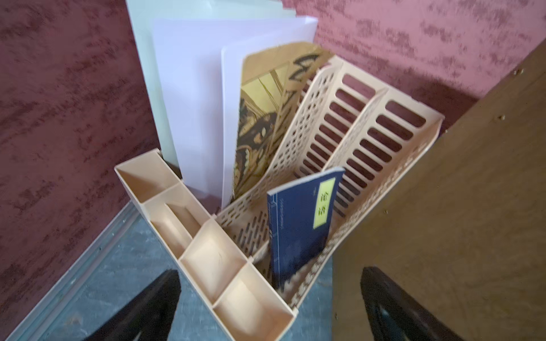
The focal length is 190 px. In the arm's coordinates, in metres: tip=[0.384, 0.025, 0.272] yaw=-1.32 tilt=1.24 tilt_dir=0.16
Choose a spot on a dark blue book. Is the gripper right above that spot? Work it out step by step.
Dark blue book: pixel (300, 201)
Spot straight below the gripper: (228, 332)
Error right in the image ≈ 0.074 m
Error up in the image ≈ 0.133 m
Image right, in the arm's axes = (cos(yaw), sin(yaw)) = (cos(-1.32), sin(-1.32)) = (0.248, -0.969)
Image up, in the arm's axes = (-sin(yaw), cos(yaw)) = (0.969, 0.248)
Move = error right * image right + error up * image up = 0.074 * (0.248, -0.969) + 0.133 * (0.969, 0.248) = (0.147, -0.039) m
New position = tip + move = (0.384, 0.025) + (0.147, -0.039) = (0.531, -0.014) m
Distance to move = sqrt(0.147^2 + (-0.039)^2) = 0.152 m
Lined up (within 0.02 m)? 0.152 >= 0.02, so no
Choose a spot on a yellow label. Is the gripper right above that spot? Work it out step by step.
Yellow label: pixel (327, 185)
Spot straight below the gripper: (228, 332)
Error right in the image ≈ 0.116 m
Error up in the image ≈ 0.159 m
Image right, in the arm's axes = (cos(yaw), sin(yaw)) = (cos(-1.32), sin(-1.32)) = (0.248, -0.969)
Image up, in the arm's axes = (-sin(yaw), cos(yaw)) = (0.969, 0.248)
Move = error right * image right + error up * image up = 0.116 * (0.248, -0.969) + 0.159 * (0.969, 0.248) = (0.183, -0.073) m
New position = tip + move = (0.384, 0.025) + (0.183, -0.073) = (0.567, -0.048) m
Distance to move = sqrt(0.183^2 + (-0.073)^2) = 0.197 m
Lined up (within 0.02 m)? 0.197 >= 0.02, so no
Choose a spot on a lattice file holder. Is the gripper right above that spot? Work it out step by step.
Lattice file holder: pixel (336, 129)
Spot straight below the gripper: (228, 332)
Error right in the image ≈ 0.153 m
Error up in the image ≈ 0.279 m
Image right, in the arm's axes = (cos(yaw), sin(yaw)) = (cos(-1.32), sin(-1.32)) = (0.248, -0.969)
Image up, in the arm's axes = (-sin(yaw), cos(yaw)) = (0.969, 0.248)
Move = error right * image right + error up * image up = 0.153 * (0.248, -0.969) + 0.279 * (0.969, 0.248) = (0.308, -0.079) m
New position = tip + move = (0.384, 0.025) + (0.308, -0.079) = (0.692, -0.054) m
Distance to move = sqrt(0.308^2 + (-0.079)^2) = 0.318 m
Lined up (within 0.02 m)? 0.318 >= 0.02, so no
